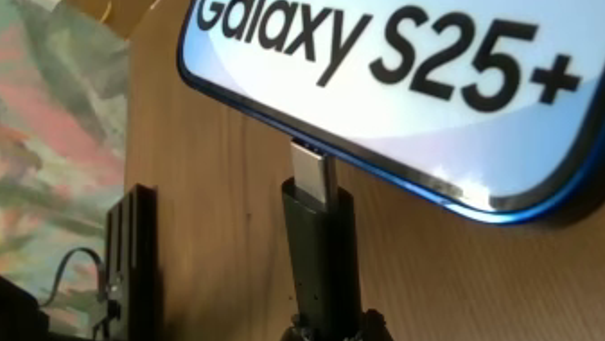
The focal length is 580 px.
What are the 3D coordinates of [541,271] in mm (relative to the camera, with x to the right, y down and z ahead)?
(120, 51, 289)

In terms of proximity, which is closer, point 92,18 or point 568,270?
point 568,270

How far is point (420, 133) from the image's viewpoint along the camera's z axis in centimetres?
6.9

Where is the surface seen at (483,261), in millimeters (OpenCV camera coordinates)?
(99, 49, 314)

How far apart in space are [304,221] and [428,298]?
261mm

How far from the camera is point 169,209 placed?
0.59 metres

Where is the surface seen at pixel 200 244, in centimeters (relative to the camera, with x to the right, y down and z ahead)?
(-9.1, 6.7, 52.7)

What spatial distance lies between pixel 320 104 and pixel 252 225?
16.05 inches

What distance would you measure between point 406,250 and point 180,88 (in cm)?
41.6

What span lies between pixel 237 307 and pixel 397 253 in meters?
0.15

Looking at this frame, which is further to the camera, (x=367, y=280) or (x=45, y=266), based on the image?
(x=45, y=266)

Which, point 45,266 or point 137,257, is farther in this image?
point 45,266

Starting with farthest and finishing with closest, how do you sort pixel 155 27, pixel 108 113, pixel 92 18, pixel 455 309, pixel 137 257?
pixel 108 113
pixel 92 18
pixel 155 27
pixel 137 257
pixel 455 309

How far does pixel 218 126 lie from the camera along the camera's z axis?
58.6 cm

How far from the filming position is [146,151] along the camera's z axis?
0.69m

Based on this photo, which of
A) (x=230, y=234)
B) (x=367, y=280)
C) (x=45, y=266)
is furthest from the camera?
(x=45, y=266)

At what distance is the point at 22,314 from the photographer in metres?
0.42

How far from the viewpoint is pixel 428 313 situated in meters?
0.33

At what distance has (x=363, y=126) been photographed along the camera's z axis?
0.07 metres

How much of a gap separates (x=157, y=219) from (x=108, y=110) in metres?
0.51

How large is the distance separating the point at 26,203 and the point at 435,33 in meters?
1.26

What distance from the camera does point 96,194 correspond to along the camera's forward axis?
119.5 cm

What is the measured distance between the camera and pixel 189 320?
495 millimetres
